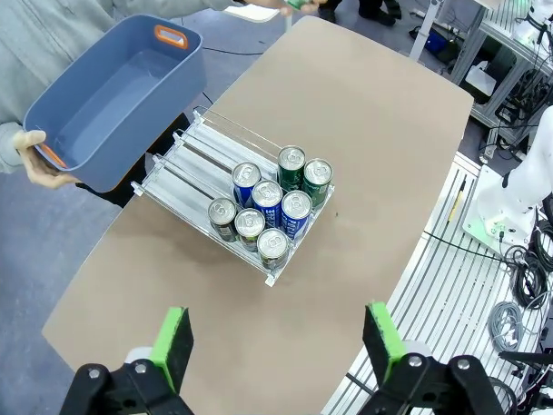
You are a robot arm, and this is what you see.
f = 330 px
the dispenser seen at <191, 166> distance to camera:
72.7 cm
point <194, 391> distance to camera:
55.8 cm
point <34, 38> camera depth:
41.5 cm
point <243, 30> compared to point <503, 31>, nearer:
point <503, 31>
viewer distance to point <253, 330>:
60.5 cm
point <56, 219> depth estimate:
161.9 cm
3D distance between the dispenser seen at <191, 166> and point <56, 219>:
142.1 cm
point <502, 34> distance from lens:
118.0 cm
